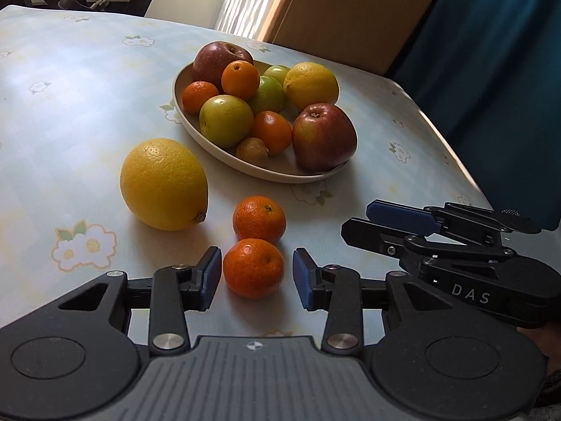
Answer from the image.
Input: After mirroring the image horizontally, which of the two has the larger x coordinate, the green fruit at (226, 118) or the red apple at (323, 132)?
Output: The green fruit.
Input: Which way would a fan aimed from the green fruit at (226, 118) at the red apple push the air, right or left as seen by the camera?
Output: Right.
